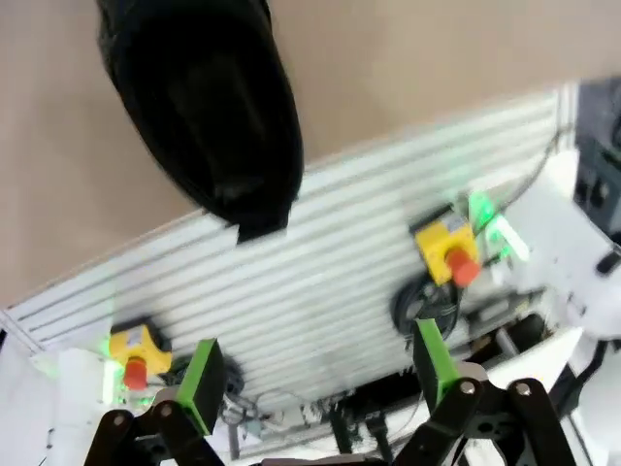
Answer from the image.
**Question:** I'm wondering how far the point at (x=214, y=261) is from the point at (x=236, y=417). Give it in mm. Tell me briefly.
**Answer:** The estimated distance from the point at (x=214, y=261) to the point at (x=236, y=417) is 433 millimetres.

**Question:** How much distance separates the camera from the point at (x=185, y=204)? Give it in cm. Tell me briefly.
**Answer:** In this image, the depth of the point at (x=185, y=204) is roughly 25.3 centimetres.

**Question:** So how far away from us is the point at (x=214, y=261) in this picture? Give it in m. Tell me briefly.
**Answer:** The distance from the camera to the point at (x=214, y=261) is 0.463 metres.

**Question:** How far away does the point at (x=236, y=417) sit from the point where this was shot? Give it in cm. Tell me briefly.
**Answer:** In this image, the depth of the point at (x=236, y=417) is roughly 69.5 centimetres.

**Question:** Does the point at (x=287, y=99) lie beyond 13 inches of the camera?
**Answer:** Nope.

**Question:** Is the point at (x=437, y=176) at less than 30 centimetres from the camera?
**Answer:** Nope.

